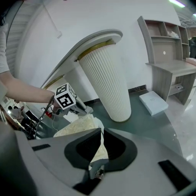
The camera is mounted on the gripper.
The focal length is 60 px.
### Find the depth of the big white fluted column at pixel column 105, row 84. Use millimeters. A rough figure will do. Just the number.
370

### Range to the flat white box at pixel column 152, row 102? Use millimeters. A rough figure will do. Just the number.
521

### Report the depth value at the seat at pixel column 76, row 126. Use millimeters. A rough figure will do. Just the number.
296

